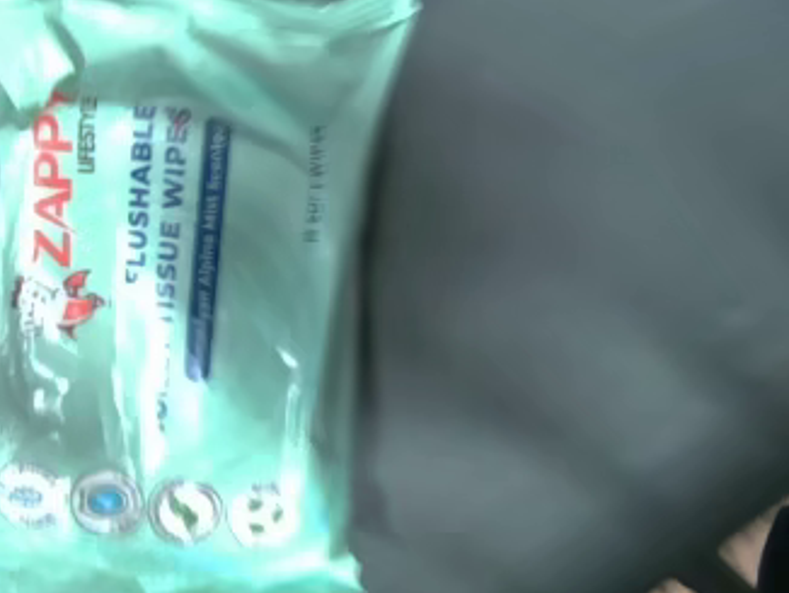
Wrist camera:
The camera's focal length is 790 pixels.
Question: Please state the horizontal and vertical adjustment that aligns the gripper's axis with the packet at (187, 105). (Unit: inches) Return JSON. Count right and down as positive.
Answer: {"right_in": -1.0, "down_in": -1.4}

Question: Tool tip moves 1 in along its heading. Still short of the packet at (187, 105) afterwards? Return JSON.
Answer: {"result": true}

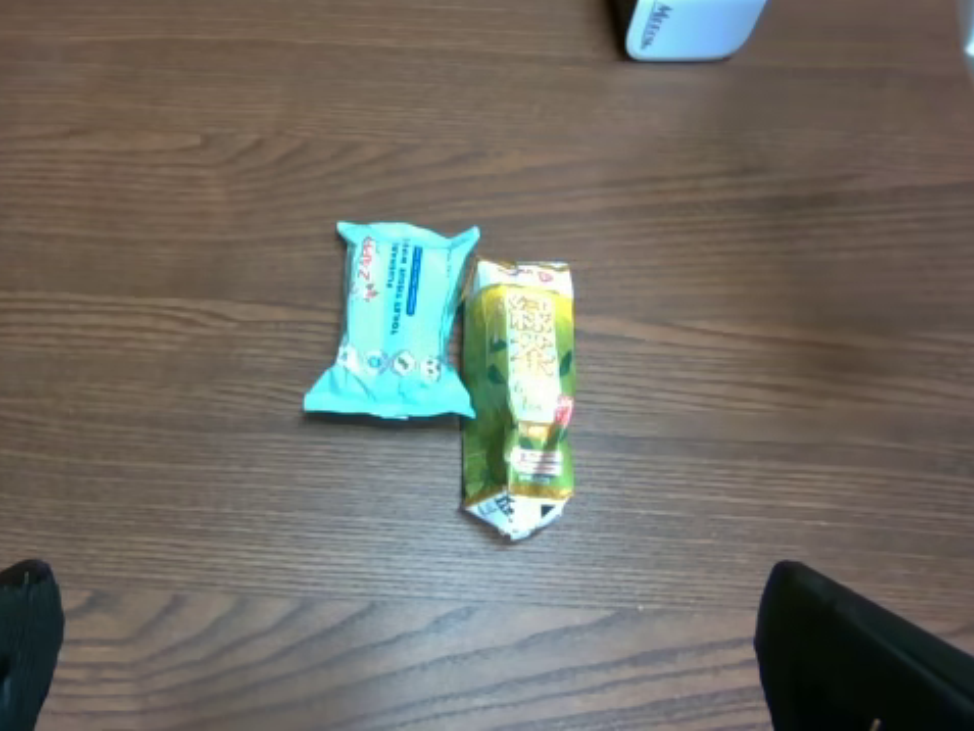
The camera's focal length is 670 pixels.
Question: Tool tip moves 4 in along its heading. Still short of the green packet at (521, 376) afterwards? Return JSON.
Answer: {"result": true}

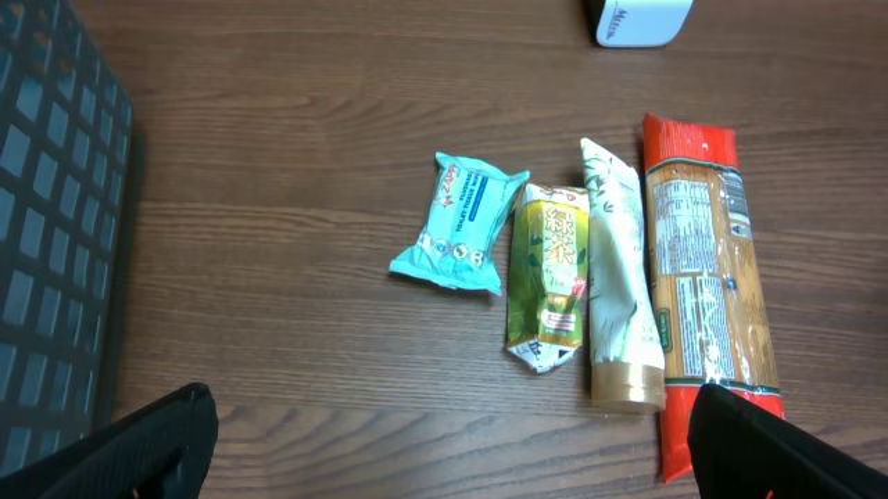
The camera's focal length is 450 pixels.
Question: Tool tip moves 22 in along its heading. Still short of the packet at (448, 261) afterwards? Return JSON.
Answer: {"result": false}

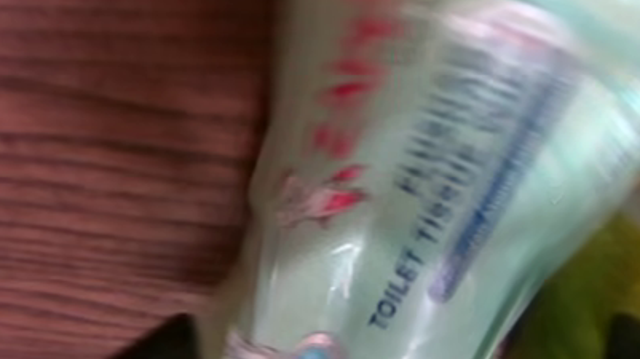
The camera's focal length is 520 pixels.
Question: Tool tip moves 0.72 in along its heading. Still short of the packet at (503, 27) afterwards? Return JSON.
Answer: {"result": false}

